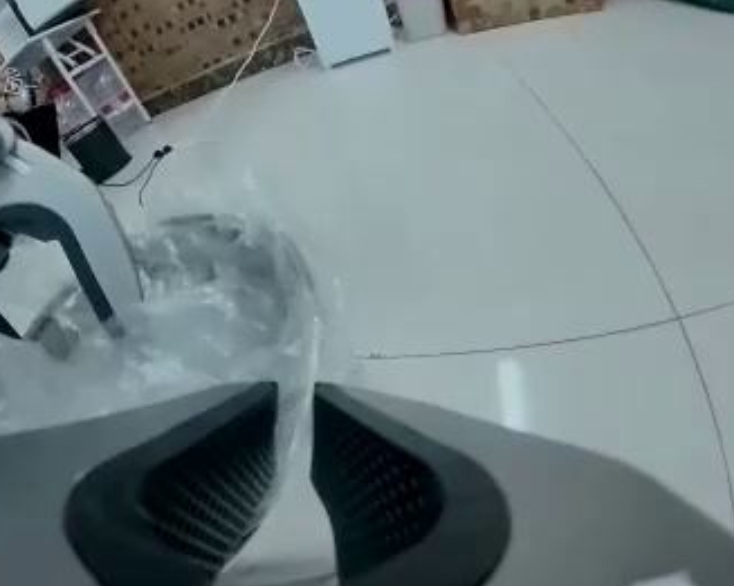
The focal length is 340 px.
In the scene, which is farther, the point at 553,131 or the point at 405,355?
the point at 553,131

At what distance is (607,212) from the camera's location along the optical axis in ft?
1.575

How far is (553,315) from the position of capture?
42.4cm

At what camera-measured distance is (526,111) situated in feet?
2.216

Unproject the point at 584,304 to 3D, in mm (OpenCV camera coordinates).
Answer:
(279, 23, 419)

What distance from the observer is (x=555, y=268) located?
0.458m

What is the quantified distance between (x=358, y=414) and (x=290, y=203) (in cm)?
66.1

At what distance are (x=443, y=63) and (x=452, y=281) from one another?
83.1 centimetres

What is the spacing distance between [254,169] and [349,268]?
0.486m

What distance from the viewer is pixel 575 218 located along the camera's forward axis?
1.610ft

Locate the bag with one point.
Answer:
(299, 328)

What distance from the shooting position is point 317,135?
85.0cm

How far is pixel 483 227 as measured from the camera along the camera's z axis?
53.1cm

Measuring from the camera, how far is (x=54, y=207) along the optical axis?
4.12 inches

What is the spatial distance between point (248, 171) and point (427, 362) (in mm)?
703

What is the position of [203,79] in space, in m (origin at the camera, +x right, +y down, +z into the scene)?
(-0.900, -1.189, 1.501)

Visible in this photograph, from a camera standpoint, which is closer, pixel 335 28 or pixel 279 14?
pixel 335 28

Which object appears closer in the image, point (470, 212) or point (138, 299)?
point (138, 299)
